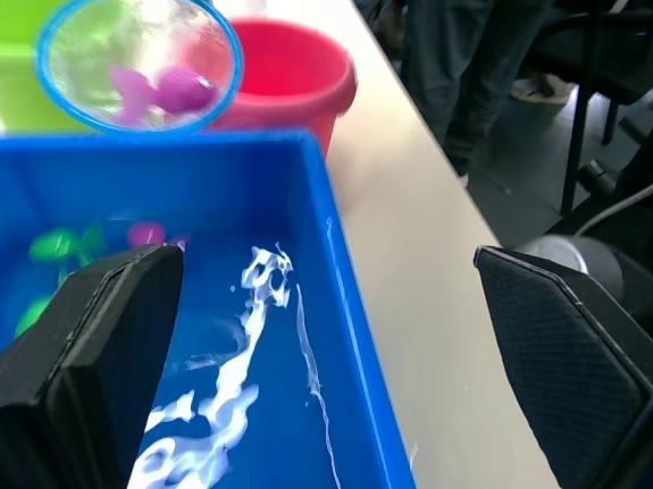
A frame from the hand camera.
[request] Estimate the depth separation of the spot at pixel (x=139, y=237) relative to the spot at pixel (x=201, y=468). Roughly is fine.
[reply] 5 centimeters.
[request] From the camera, how far is the spot at pixel (x=426, y=47)? Roughly is fine.
[reply] 92 centimeters.
[request] What's the range from the camera to the spot at pixel (x=597, y=289)? Roughly is fine.
[reply] 7 centimeters.
